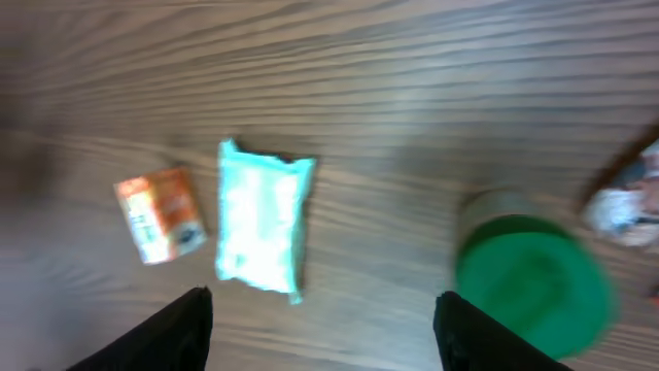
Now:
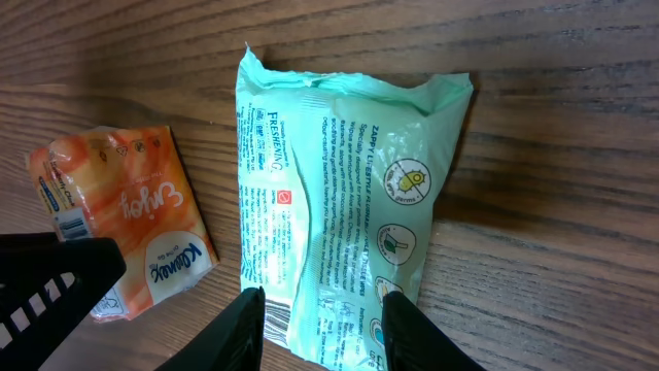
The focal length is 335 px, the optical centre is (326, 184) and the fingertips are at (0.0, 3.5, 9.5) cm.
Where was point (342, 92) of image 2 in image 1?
[265, 163]
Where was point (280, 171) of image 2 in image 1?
[241, 194]
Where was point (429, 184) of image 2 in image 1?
[298, 199]
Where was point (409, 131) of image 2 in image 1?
[289, 180]
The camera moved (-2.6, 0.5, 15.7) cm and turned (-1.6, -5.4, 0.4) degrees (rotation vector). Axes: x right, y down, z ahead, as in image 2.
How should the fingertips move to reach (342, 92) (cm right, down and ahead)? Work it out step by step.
Match in image 1: (265, 163)
Lens distortion: small
Without the rotation = (265, 163) rotated by (1.6, 5.4, -0.4) degrees = (297, 154)
Shift in y = 154 - 92 = 62 px
Pixels from centre = 154 - 184 = -30 px
Depth = (focal length · move down - pixels from centre · move ahead) / shift = (335 · 0.5 - (-30) · 15.7) / 62 = (167.5 - (-471)) / 62 = 638.5 / 62 = 10.3 cm
Right of the camera = (x - centre x) · depth / focal length = (342 - 326) · 10.3 / 335 = 0.5 cm
Down from the camera = (y - centre y) · depth / focal length = (92 - 184) · 10.3 / 335 = -2.8 cm
From the fingertips = (right, down, depth) - fingertips = (0.5, -2.8, 10.3) - (0.0, 3.5, 9.5) = (0.5, -6.3, 0.8) cm
Would the fingertips close on that exact spot? no
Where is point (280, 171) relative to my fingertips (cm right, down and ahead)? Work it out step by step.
Match in image 1: (241, 194)
Lens distortion: small, but the point shifts too little to triangulate reliably
Depth ≈ 11.4 cm
Right of the camera = (x - centre x) · depth / focal length = (280 - 326) · 11.4 / 335 = -1.6 cm
Down from the camera = (y - centre y) · depth / focal length = (171 - 184) · 11.4 / 335 = -0.4 cm
From the fingertips = (right, down, depth) - fingertips = (-1.6, -0.4, 11.4) - (0.0, 3.5, 9.5) = (-1.6, -3.9, 1.9) cm
Would the fingertips close on that exact spot? no
